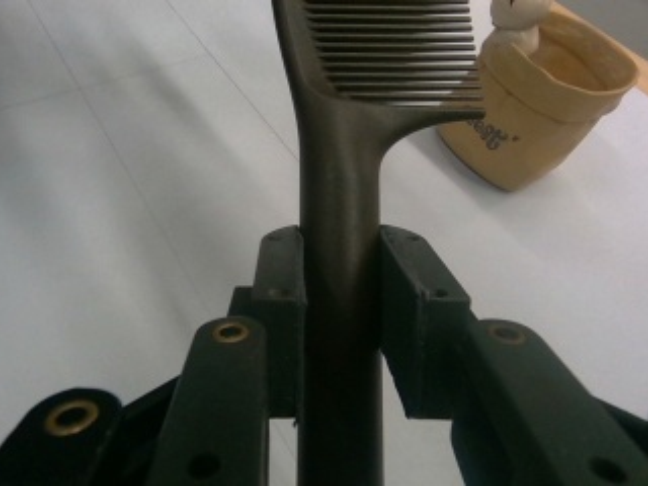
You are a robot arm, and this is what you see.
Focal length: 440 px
Q1. Quick one: depth of the spot at 535,258? Tell me briefly.
A1. That's 259 mm.

Q2. the depth at the handle at 341,231? Tell me briefly.
A2. Depth: 82 mm.

Q3. Okay, the spot at 570,67 versus the spot at 201,29: which one's closer to the camera? Tell me briefly.
A3. It looks like the spot at 570,67 is nearer.

